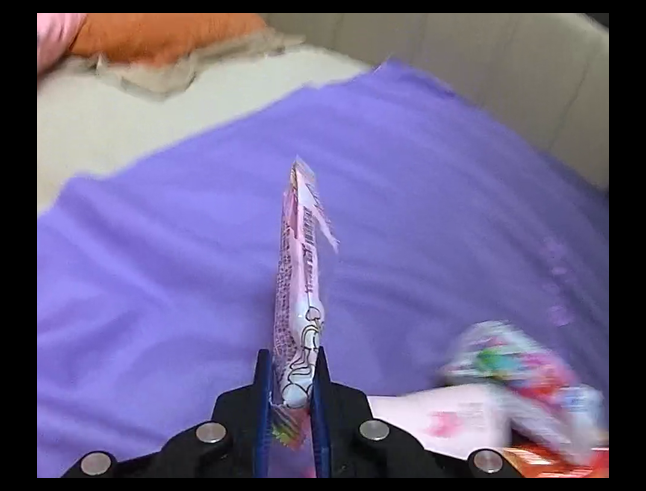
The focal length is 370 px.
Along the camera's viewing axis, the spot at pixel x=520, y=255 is 0.32 m out.
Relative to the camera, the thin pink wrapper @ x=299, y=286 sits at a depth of 0.12 m.
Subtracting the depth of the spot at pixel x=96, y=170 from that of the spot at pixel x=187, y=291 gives -0.07 m.
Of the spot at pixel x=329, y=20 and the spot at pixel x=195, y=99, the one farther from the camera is the spot at pixel x=329, y=20.
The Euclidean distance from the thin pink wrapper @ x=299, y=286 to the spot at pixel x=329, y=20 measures 0.84 m.
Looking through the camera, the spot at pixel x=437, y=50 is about 0.70 m away.
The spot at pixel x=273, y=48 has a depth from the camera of 0.67 m.
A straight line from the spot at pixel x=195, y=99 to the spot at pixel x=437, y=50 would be 0.55 m long.
